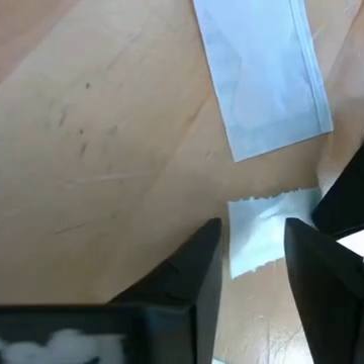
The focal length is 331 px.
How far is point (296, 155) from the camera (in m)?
0.135
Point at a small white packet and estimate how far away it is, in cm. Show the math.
Location: (263, 227)
Opposite edges: (269, 197), (280, 257)
Apparent span = √((280 - 269)² + (257 - 197)²) = 61 px
Physical span ≈ 2.4 cm
Depth = focal length × physical span / apparent span = 331 × 2.4 / 61 = 13.0 cm
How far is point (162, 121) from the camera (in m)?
0.101
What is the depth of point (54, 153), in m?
0.083
